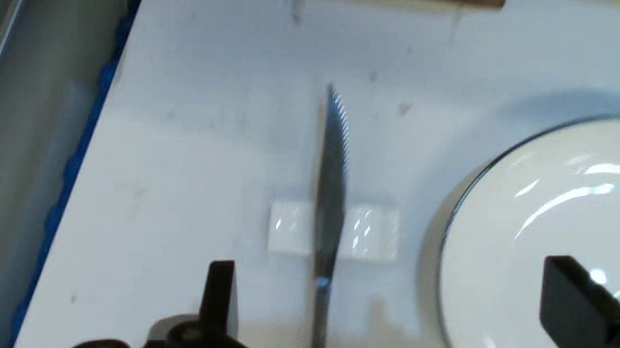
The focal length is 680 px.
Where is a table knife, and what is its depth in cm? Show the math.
Pixel: (329, 205)
Endpoints: (313, 228), (341, 230)
Span in the image = sqrt((341 - 313)^2 + (230 - 228)^2) = 28 px
True span ≈ 1.7 cm
Distance from the camera = focal length * true span / span in the image = 680 * 1.7 / 28 = 41.3 cm
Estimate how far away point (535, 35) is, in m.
0.40
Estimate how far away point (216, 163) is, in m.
0.42
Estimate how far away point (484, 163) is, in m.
0.39
